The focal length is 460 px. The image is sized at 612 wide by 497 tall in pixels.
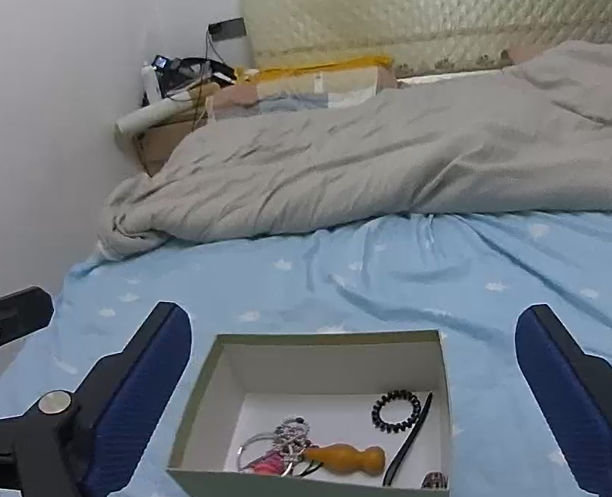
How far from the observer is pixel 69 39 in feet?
4.42

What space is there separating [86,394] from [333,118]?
127.6 centimetres

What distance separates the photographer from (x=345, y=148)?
100.9 centimetres

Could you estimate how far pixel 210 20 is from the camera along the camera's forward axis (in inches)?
72.86

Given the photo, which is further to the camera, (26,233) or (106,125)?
(106,125)

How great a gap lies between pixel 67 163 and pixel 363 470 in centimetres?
139.1

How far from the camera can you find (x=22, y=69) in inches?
45.43

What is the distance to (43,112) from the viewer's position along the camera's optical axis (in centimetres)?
127.4

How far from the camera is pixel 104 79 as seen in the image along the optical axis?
1563 mm

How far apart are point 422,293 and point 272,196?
1.159ft

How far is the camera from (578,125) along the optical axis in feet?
3.05

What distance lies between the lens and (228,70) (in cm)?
185.3

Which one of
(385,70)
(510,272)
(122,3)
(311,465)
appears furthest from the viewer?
(122,3)

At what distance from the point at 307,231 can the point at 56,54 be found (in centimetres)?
113.2

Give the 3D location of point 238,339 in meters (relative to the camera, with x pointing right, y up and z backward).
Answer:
(-0.075, -0.102, -0.504)

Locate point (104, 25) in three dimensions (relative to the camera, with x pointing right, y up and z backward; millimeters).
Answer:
(-806, 829, -1519)

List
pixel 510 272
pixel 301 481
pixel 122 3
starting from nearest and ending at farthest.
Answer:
pixel 301 481 → pixel 510 272 → pixel 122 3

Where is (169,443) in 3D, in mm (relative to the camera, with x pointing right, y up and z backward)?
(-169, -243, -518)

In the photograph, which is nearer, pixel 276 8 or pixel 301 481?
pixel 301 481

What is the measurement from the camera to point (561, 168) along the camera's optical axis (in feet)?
2.36

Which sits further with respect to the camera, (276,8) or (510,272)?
(276,8)

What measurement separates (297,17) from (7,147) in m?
1.21

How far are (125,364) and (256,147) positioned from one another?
1097mm
